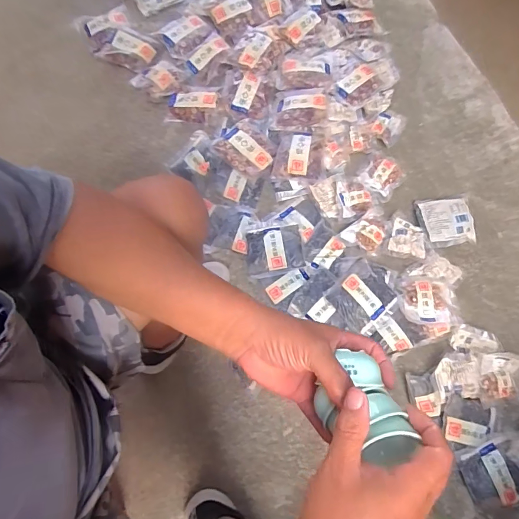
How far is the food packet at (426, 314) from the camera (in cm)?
88.8
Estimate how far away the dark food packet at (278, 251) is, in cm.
93.1
